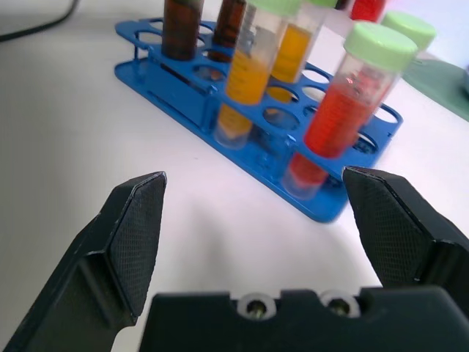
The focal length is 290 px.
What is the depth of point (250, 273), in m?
0.166
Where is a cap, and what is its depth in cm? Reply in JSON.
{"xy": [374, 43], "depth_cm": 14.3}
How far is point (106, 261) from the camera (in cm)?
6.0
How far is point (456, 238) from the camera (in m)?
0.060
